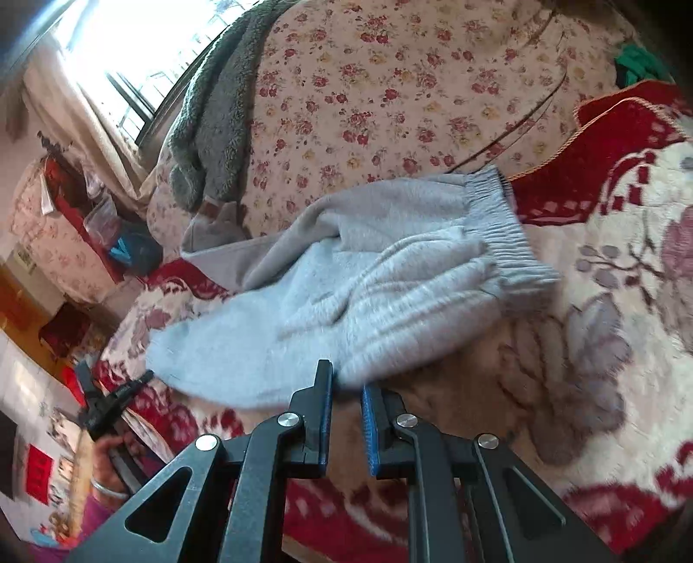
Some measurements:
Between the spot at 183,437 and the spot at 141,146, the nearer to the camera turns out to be the spot at 183,437.
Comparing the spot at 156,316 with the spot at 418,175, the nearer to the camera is the spot at 418,175.
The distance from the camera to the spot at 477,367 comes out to 192 mm.
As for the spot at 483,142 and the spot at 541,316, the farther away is the spot at 483,142.
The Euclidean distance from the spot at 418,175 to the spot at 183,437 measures 587 mm.
